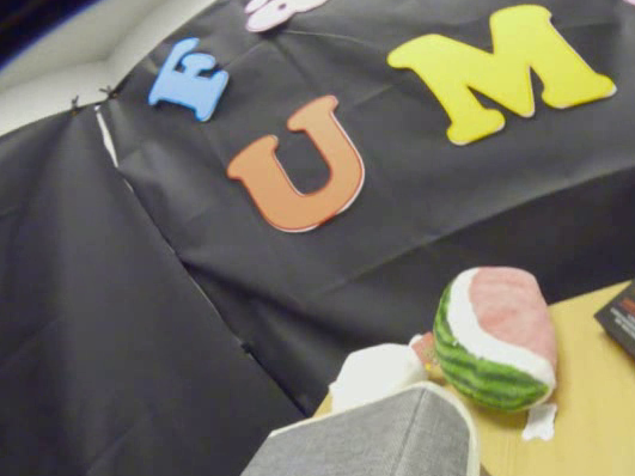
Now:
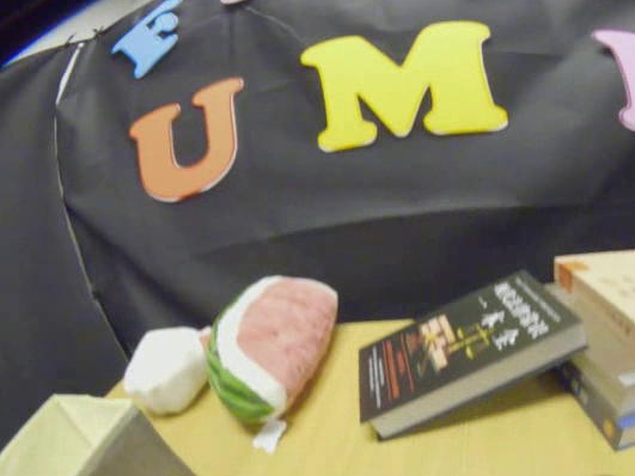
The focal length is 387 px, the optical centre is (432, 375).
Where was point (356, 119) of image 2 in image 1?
[477, 108]
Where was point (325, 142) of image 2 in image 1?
[456, 136]
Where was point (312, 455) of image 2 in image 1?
[601, 426]
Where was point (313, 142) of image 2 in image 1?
[444, 139]
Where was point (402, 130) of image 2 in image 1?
[527, 111]
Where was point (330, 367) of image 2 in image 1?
[565, 346]
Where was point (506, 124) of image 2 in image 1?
[616, 88]
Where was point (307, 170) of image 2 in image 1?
[448, 166]
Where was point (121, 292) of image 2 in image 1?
[273, 339]
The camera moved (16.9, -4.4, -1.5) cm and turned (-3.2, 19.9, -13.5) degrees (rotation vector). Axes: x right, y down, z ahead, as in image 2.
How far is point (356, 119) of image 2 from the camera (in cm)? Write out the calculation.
Same point in image 1: (477, 108)
Lens distortion: too large to triangulate
Estimated depth: about 53.9 cm
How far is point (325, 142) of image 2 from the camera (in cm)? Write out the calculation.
Same point in image 1: (456, 136)
Lens distortion: too large to triangulate
Estimated depth: about 57.1 cm
